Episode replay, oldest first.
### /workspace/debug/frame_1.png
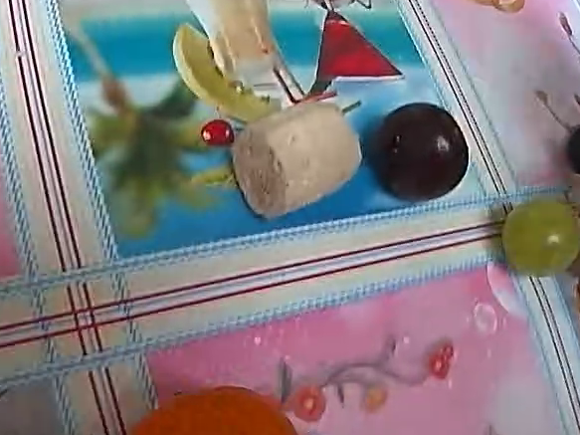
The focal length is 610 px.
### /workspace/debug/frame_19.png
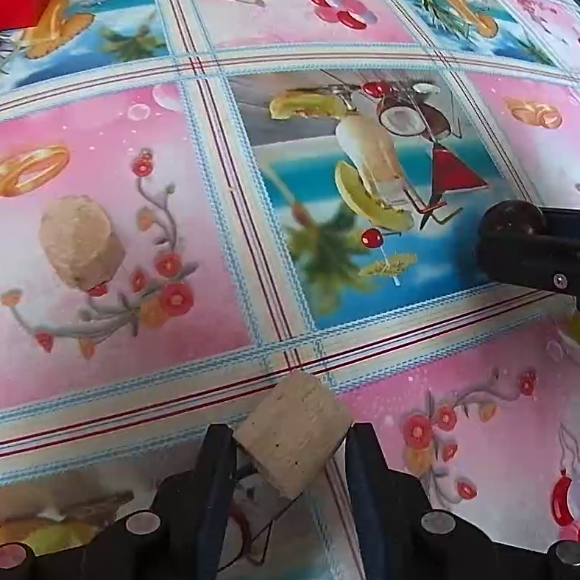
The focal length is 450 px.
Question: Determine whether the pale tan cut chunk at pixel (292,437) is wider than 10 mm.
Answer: Yep

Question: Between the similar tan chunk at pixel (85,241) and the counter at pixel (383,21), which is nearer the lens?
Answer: The similar tan chunk

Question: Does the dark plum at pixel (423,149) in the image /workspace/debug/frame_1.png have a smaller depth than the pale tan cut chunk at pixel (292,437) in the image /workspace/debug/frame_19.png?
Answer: Nope

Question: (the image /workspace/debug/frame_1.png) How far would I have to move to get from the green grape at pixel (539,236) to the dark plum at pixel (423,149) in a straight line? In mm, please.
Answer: 52 mm

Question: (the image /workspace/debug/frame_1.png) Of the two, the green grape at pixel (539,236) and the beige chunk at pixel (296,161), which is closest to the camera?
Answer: The beige chunk

